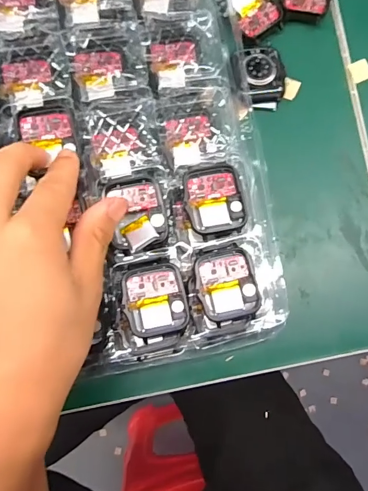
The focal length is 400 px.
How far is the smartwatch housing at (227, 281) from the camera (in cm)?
25.1
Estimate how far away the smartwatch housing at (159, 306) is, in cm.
25.0
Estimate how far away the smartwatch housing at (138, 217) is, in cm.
25.2
